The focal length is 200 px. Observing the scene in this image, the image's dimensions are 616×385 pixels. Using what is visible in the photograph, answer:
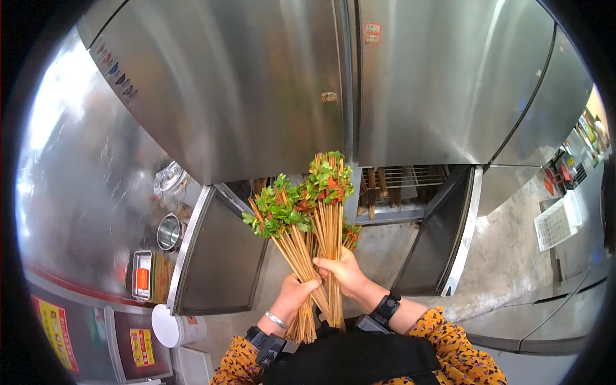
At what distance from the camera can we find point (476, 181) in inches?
22.78

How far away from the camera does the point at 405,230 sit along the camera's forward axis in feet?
4.624

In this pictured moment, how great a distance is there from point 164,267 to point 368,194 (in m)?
1.685

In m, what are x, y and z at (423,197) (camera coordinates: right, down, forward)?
(0.739, -0.044, 1.235)

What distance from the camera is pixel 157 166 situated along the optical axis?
142.5cm

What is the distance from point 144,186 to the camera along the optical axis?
1327 mm

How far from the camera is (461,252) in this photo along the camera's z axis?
1.593 feet

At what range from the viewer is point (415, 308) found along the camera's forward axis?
301 mm

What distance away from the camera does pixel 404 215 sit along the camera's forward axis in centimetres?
126.9

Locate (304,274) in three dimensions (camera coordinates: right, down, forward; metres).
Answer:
(-0.027, 0.148, 0.396)

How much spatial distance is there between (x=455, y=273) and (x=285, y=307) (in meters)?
0.493

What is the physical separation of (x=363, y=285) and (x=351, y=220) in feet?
2.610

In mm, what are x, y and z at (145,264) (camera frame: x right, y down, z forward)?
(-1358, 479, 1057)

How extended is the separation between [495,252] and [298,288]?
176.0cm

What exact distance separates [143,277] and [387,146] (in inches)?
75.86

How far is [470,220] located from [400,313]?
17.85 inches

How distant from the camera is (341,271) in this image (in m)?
0.364

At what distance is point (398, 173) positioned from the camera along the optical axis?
3.652 feet
